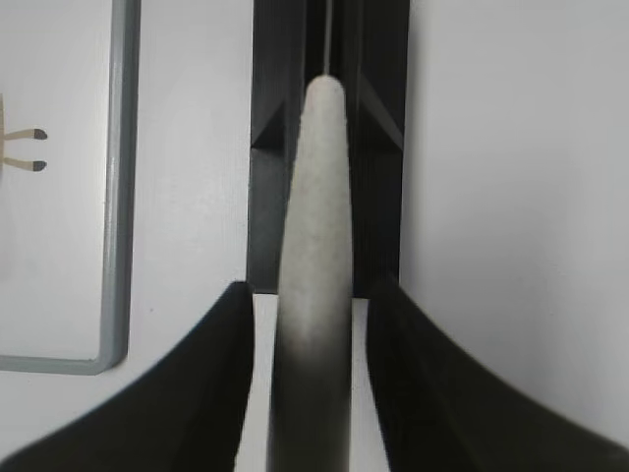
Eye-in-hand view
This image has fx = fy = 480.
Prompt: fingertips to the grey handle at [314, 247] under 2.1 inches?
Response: yep

